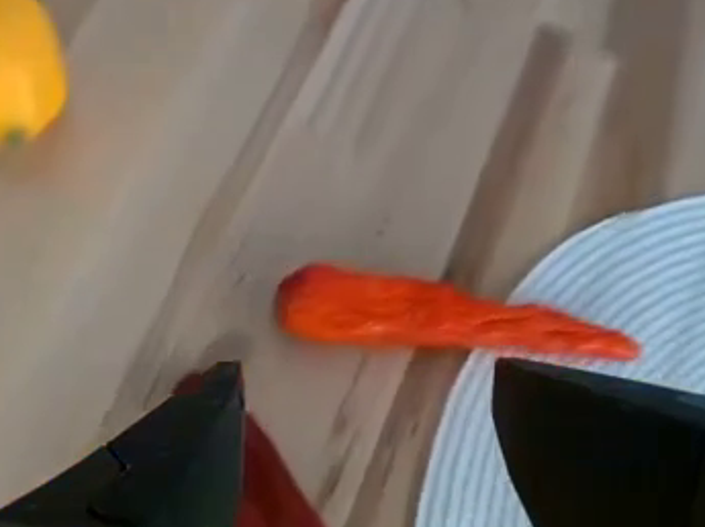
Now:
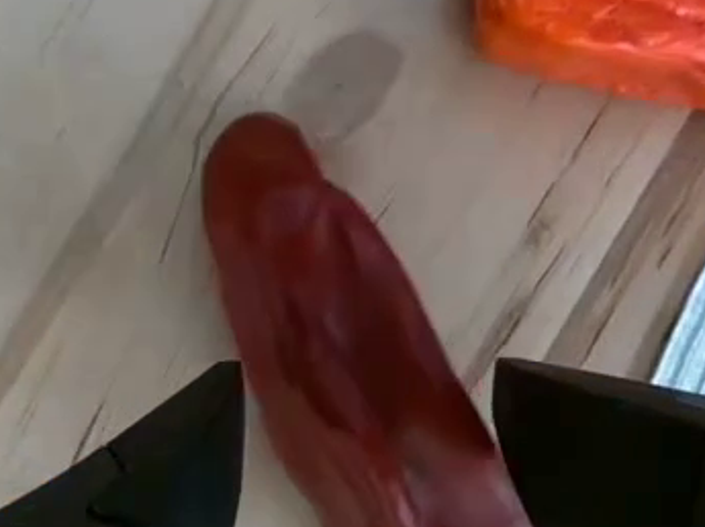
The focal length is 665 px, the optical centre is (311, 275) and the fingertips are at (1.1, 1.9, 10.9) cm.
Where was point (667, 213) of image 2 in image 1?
[411, 406]
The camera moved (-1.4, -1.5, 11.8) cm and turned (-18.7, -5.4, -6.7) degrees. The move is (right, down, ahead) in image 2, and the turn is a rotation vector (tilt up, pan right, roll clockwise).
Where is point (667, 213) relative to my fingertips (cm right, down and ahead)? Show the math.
Same point in image 1: (411, 406)
Lens distortion: small
Without the rotation = (411, 406) rotated by (18.7, 5.4, 6.7) degrees = (471, 202)
Disparity in x = 471 - 667 = -196 px
Pixels from centre = 471 - 311 = 160 px
Depth = (focal length · move right - pixels from centre · move ahead) / disparity = (665 · (-1.4) - 160 · 11.8) / (-196) = (-931 - 1888) / (-196) = -2819 / (-196) = 14.4 cm
Right of the camera = (x - centre x) · depth / focal length = (667 - 311) · 14.4 / 665 = 7.7 cm
Down from the camera = (y - centre y) · depth / focal length = (213 - 275) · 14.4 / 665 = -1.3 cm
Offset = (right, down, depth) - fingertips = (7.7, -1.3, 14.4) - (1.1, 1.9, 10.9) = (6.6, -3.2, 3.5) cm
Would the fingertips close on that exact spot? no
